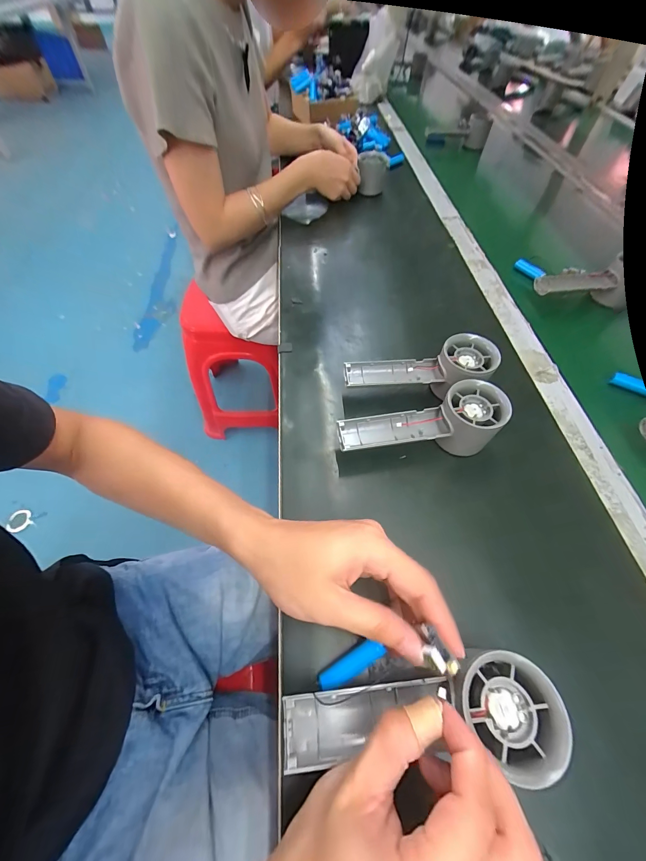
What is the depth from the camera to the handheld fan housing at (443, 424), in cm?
31.3
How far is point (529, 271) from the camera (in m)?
0.512
